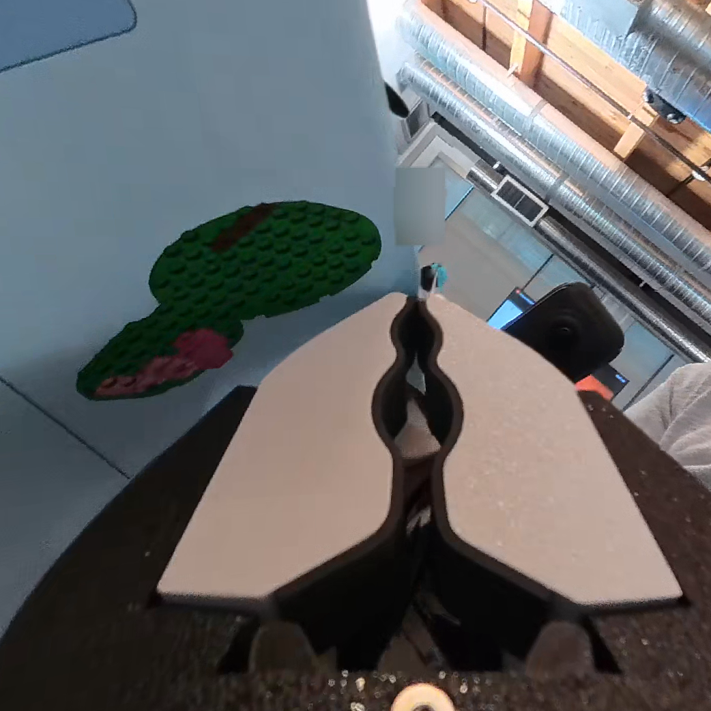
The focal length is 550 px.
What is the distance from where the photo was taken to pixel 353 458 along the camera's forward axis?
0.272ft

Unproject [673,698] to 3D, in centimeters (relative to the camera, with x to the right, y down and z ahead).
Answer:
(3.1, 3.3, 5.0)

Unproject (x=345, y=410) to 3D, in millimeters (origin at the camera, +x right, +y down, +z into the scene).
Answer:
(0, 9, 92)

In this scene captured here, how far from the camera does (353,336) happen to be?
110 millimetres

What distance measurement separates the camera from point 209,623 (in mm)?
64

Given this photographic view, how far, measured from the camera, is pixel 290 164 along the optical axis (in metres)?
0.113

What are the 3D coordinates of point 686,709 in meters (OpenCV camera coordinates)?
(0.031, 0.033, 0.048)

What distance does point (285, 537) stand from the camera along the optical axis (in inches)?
2.85

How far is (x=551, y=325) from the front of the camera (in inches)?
10.32

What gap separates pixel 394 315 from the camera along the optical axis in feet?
0.376

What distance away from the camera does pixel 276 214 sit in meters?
0.116

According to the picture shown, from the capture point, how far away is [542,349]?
268 millimetres
